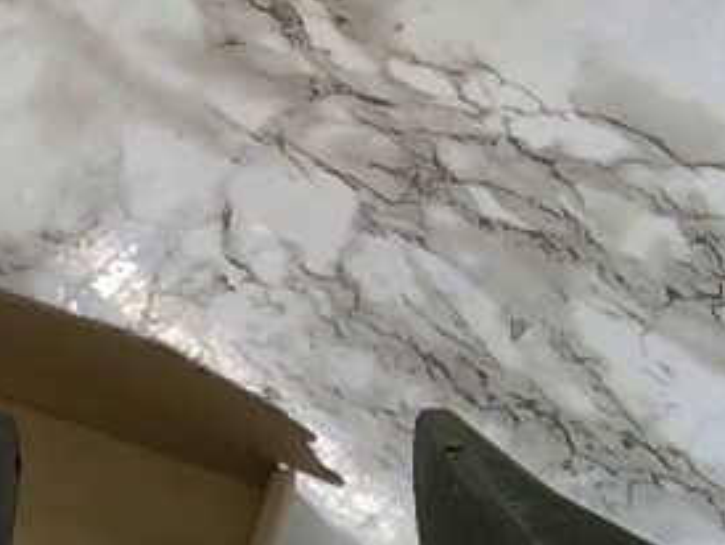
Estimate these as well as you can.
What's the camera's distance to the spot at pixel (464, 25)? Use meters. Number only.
0.335
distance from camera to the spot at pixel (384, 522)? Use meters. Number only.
0.273
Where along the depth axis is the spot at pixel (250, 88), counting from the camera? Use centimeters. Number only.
33.1
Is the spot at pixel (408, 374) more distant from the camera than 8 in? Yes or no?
Yes.
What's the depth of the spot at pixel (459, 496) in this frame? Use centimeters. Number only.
11.5
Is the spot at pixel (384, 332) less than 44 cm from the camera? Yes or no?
Yes.
